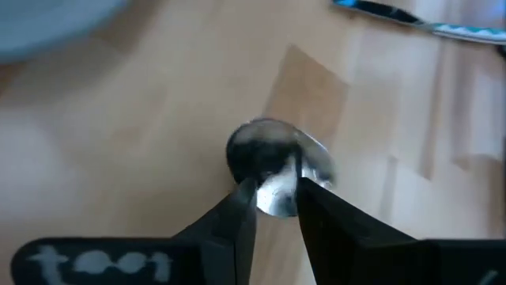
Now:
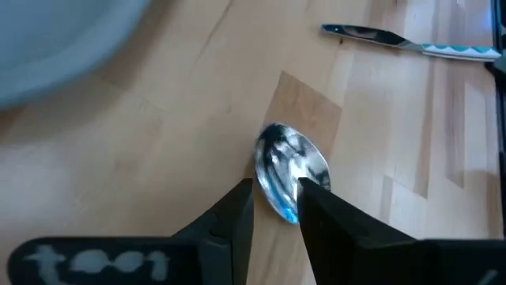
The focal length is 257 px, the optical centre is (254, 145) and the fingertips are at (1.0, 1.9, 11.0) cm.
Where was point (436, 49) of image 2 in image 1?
[447, 29]
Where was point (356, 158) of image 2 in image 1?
[361, 138]
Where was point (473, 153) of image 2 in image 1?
[479, 138]
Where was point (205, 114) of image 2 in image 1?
[209, 88]
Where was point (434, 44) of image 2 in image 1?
[446, 24]
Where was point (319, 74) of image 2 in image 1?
[328, 50]
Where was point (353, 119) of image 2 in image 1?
[360, 97]
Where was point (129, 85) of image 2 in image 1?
[130, 50]
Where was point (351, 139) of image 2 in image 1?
[357, 118]
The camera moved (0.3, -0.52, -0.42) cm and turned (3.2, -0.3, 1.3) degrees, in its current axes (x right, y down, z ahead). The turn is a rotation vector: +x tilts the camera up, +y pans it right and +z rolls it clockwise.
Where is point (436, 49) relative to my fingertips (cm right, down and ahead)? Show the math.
In image 1: (447, 29)
Lens distortion: small
Without the rotation = (447, 29) rotated by (-3.2, 0.3, -1.3) degrees = (442, 41)
Disparity in y = 41 − 49 = -8 px, too small to triangulate
Depth by eye ≈ 22.2 cm
Right of the camera ≈ 15.9 cm
Down from the camera ≈ -8.4 cm
From the fingertips = (right, down, depth) − fingertips = (15.9, -8.4, 22.2) − (1.0, 1.9, 11.0) = (14.9, -10.3, 11.2) cm
If I closed now, would that point be between the fingertips? no
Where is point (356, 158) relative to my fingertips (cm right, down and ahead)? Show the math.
In image 1: (361, 138)
Lens distortion: small
Without the rotation = (361, 138) rotated by (-3.2, 0.3, -1.3) degrees = (363, 150)
Disparity in y = 150 − 158 = -8 px, too small to triangulate
Depth by eye ≈ 15.9 cm
Right of the camera = (x − centre x) × depth ÷ focal length = (356 − 254) × 15.9 ÷ 257 = 6.3 cm
Down from the camera = (y − centre y) × depth ÷ focal length = (158 − 145) × 15.9 ÷ 257 = 0.8 cm
From the fingertips = (right, down, depth) − fingertips = (6.3, 0.8, 15.9) − (1.0, 1.9, 11.0) = (5.3, -1.1, 4.9) cm
If I closed now, would that point be between the fingertips? no
